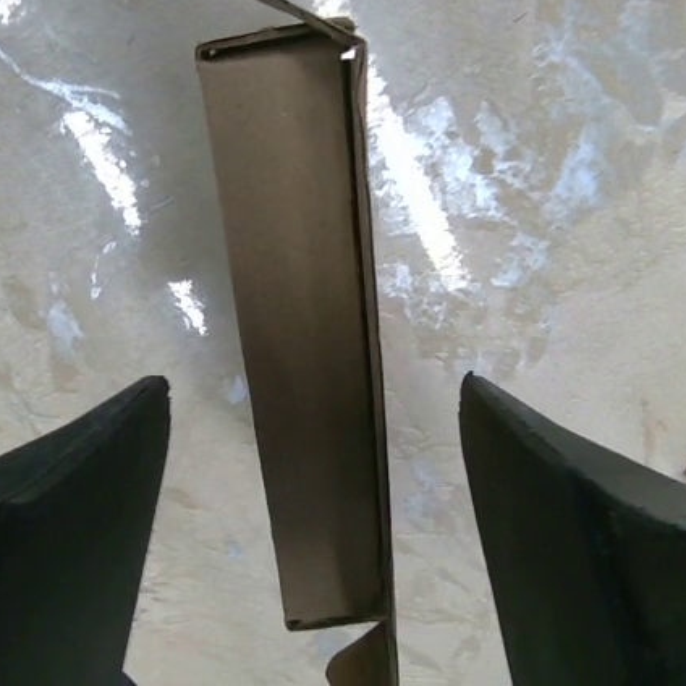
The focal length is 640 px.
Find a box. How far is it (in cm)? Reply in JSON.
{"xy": [282, 88], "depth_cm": 10.2}
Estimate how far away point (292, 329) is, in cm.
11.9
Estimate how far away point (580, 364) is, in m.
0.23
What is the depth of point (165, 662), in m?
0.26
